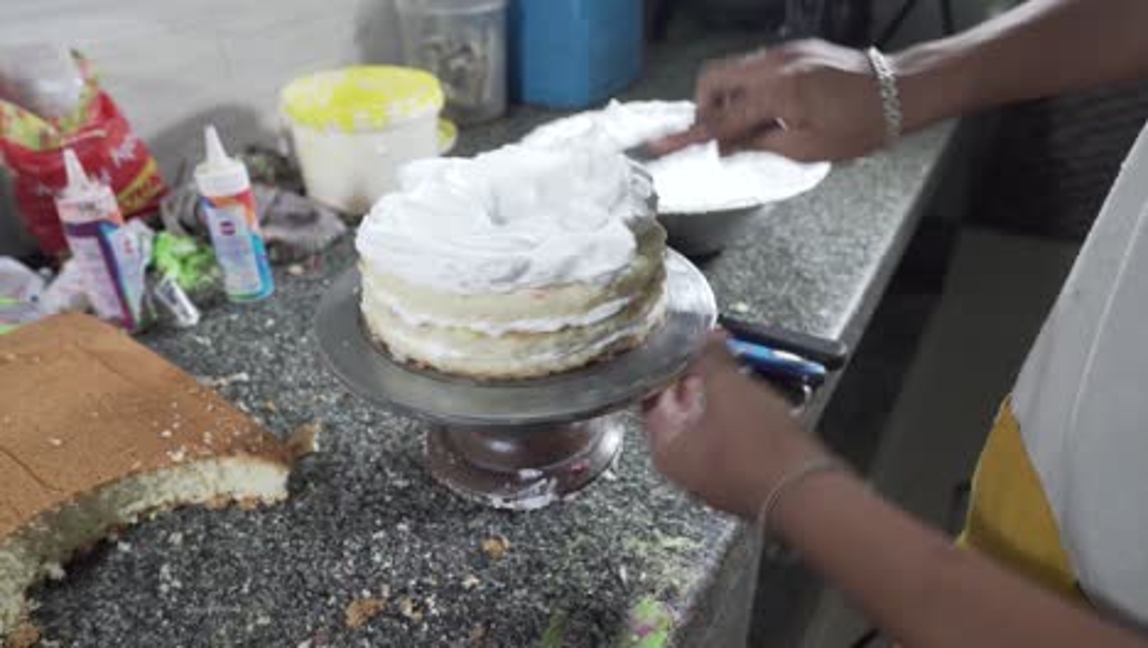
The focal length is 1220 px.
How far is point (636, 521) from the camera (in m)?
0.822
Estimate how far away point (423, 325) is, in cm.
79.3
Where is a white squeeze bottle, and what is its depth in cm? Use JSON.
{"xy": [234, 224], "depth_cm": 101.5}
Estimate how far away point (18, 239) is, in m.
1.090
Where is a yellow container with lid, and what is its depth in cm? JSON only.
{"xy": [361, 131], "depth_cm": 113.1}
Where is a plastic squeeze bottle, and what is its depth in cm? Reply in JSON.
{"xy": [94, 241], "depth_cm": 96.3}
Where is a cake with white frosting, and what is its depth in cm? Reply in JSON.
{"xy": [513, 263], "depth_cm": 76.8}
